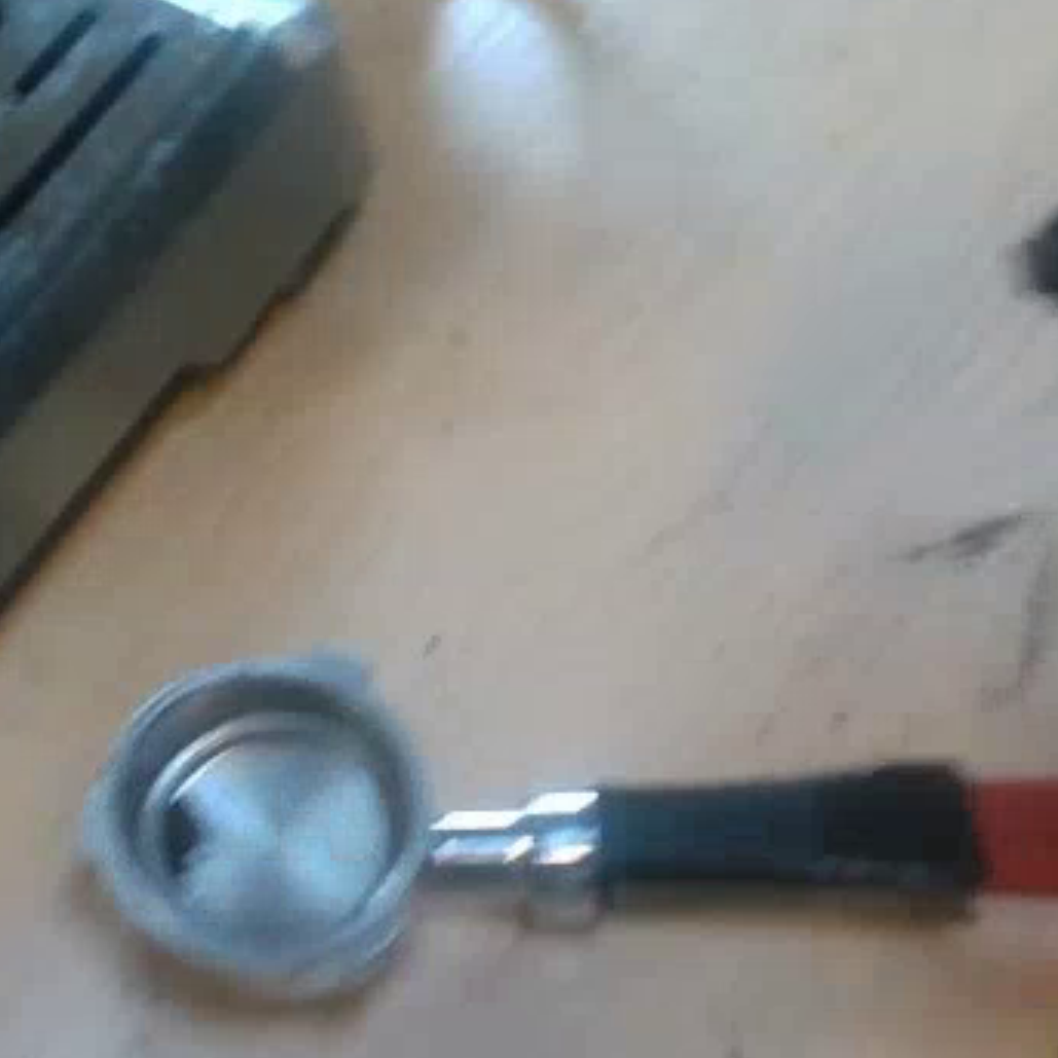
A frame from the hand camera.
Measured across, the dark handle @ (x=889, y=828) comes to 2.1 cm.
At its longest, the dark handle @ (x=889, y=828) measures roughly 6.6 cm.
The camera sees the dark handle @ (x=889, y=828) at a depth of 34.1 cm.
